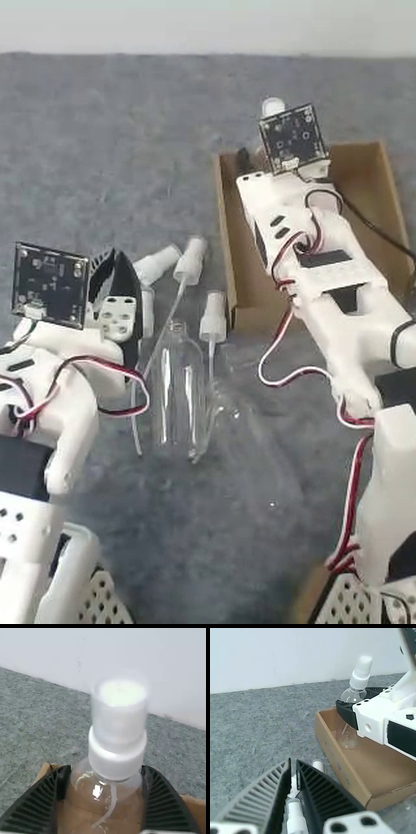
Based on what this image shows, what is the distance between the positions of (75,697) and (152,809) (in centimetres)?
23.5

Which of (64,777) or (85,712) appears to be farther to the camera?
(85,712)

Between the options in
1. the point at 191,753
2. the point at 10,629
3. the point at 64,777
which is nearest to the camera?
the point at 64,777

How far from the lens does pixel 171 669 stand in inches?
10.06

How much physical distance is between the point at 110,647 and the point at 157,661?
5.9cm

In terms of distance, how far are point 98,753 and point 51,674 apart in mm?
259

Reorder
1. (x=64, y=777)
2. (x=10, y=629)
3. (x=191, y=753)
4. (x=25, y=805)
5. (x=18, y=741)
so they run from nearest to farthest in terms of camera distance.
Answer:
(x=25, y=805) < (x=64, y=777) < (x=18, y=741) < (x=191, y=753) < (x=10, y=629)

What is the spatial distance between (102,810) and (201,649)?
0.212 meters

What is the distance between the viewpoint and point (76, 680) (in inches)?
11.97

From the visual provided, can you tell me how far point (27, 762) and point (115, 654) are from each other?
162 mm

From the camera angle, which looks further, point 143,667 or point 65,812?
point 143,667

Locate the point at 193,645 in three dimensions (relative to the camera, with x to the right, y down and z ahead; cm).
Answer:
(9.7, -9.2, 23.2)

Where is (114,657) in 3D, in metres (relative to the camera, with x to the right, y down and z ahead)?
(0.014, -0.091, 0.267)

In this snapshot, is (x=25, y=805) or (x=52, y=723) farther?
(x=52, y=723)

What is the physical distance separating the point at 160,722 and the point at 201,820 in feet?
0.478

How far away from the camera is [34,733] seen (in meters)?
0.242

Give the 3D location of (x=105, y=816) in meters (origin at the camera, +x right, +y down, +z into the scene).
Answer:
(0.001, 0.038, 0.097)

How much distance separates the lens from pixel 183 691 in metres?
0.268

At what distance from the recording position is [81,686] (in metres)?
0.307

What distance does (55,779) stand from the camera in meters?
0.103

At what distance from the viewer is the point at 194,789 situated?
221mm

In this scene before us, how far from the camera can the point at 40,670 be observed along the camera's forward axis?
0.312m

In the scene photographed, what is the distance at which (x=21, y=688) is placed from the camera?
295 mm
